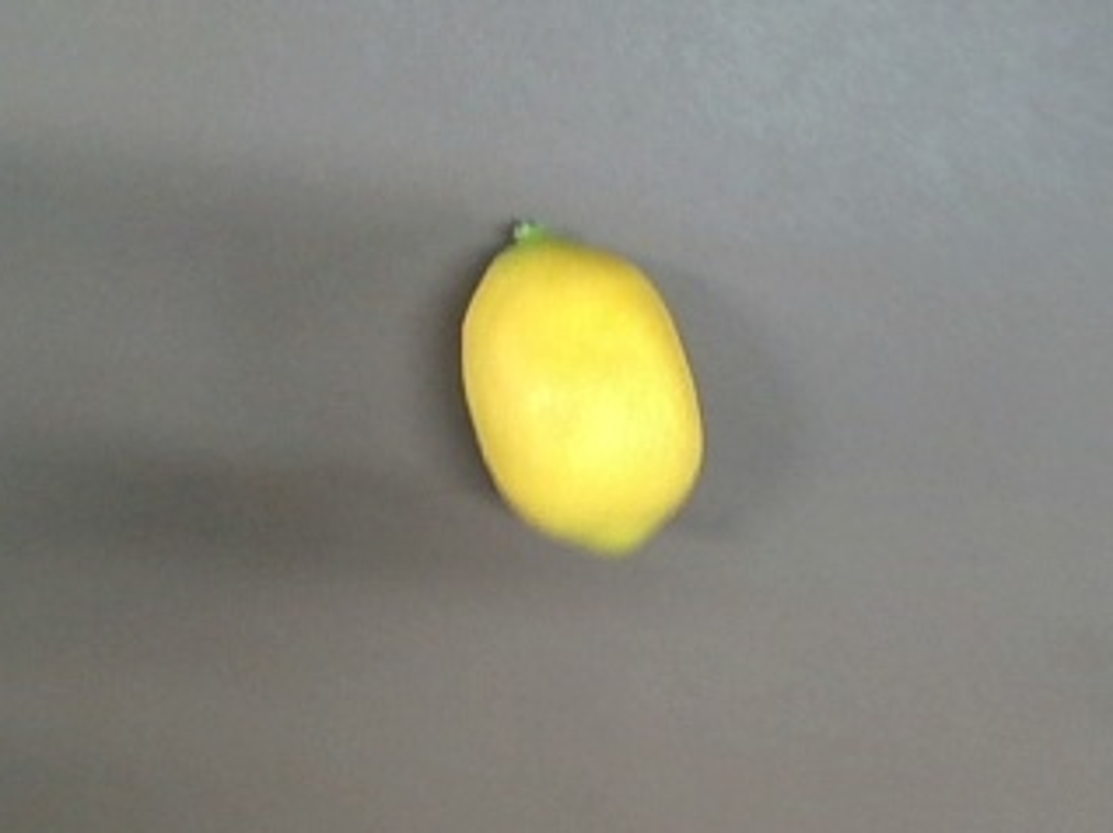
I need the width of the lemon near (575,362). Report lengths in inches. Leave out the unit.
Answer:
2.3
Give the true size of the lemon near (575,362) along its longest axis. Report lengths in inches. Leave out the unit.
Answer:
3.5
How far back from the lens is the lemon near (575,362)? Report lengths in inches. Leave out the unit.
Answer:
13.4
